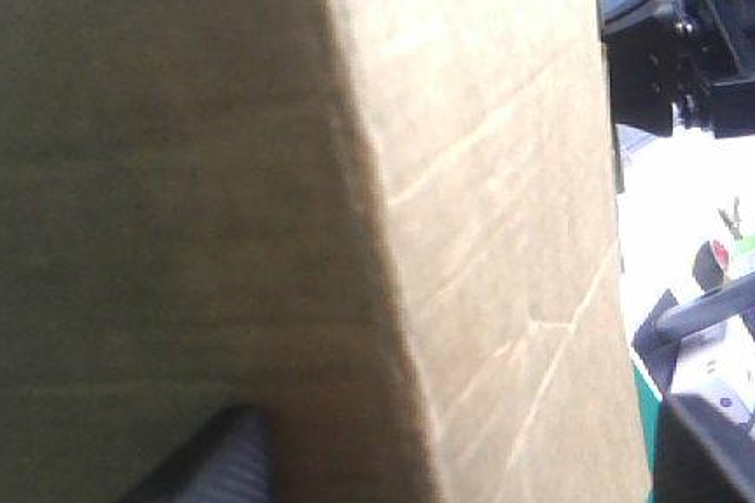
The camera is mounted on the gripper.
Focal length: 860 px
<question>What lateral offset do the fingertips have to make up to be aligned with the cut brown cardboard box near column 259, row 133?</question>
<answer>0.025 m to the left</answer>
